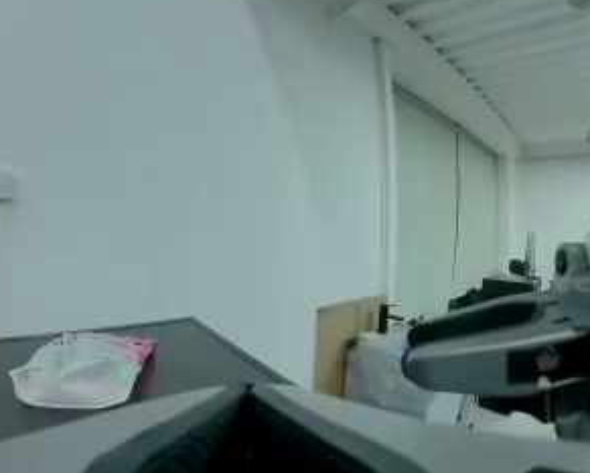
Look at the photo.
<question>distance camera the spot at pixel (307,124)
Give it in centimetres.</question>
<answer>147 cm.</answer>
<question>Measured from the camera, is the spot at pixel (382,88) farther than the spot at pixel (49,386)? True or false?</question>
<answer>True.</answer>
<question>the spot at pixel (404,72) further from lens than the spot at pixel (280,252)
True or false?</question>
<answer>True.</answer>
